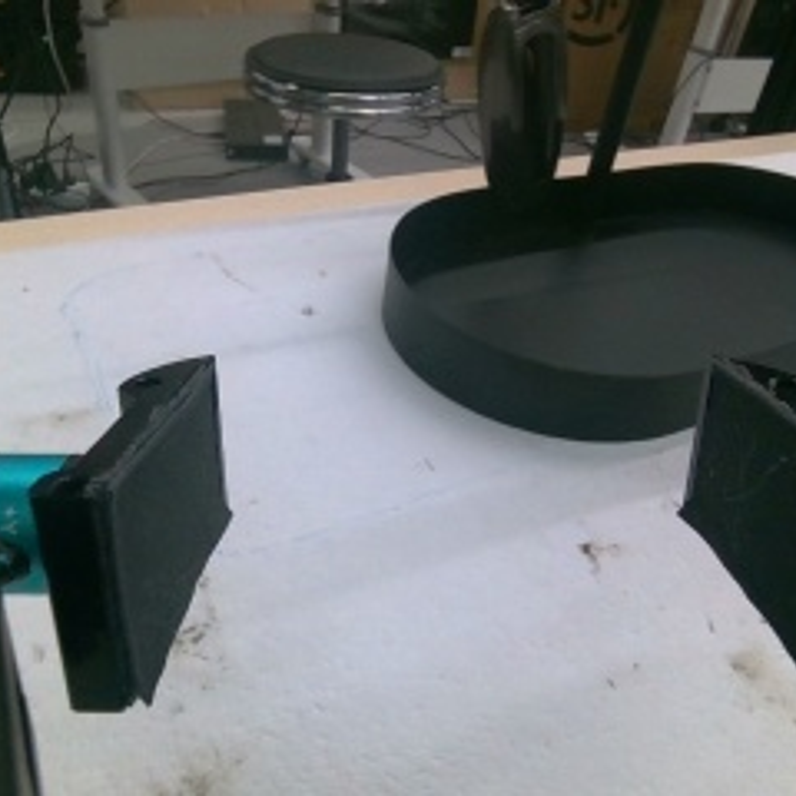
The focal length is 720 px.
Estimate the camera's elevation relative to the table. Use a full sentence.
The camera is 16.6cm above the table.
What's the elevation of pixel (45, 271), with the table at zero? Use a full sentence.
Measured up from the table, pixel (45, 271) is at 0.0cm.
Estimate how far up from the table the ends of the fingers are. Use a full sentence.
The fingertips are 9.1cm off the table.
